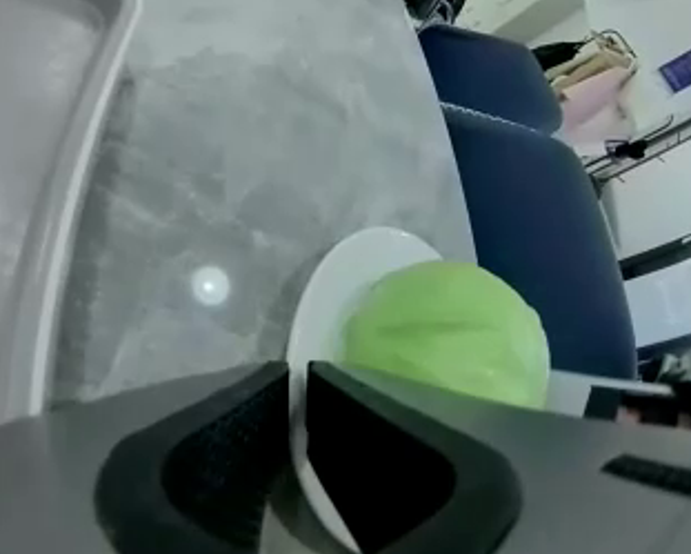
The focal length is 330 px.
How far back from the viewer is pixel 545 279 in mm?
283

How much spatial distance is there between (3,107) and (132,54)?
60 millimetres

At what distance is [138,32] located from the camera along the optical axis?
99mm

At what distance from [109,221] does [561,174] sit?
362mm

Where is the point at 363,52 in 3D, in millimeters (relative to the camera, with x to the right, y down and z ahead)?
(18, -172, 224)

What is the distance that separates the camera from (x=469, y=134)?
32.5cm

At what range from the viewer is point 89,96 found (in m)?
0.061

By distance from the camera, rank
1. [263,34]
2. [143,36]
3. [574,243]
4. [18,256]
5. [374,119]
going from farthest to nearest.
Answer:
[574,243], [374,119], [263,34], [143,36], [18,256]

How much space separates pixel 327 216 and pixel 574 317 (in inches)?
9.70

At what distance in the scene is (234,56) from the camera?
5.25 inches

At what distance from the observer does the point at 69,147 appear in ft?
0.187

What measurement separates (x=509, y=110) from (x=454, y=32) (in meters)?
0.260

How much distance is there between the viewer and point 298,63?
0.166 metres

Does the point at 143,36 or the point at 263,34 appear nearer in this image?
the point at 143,36

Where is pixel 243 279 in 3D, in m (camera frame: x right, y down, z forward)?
(-0.036, 0.001, 0.116)

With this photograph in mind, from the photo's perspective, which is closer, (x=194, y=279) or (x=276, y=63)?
(x=194, y=279)

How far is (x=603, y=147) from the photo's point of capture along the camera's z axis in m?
2.335

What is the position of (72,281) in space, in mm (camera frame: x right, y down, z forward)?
(-75, 5, 76)

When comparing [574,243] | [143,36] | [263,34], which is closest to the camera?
[143,36]

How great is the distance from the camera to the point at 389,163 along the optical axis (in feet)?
0.666

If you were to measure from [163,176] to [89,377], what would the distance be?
0.068 meters

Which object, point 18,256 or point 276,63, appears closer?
point 18,256

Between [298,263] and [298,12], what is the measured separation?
0.179m
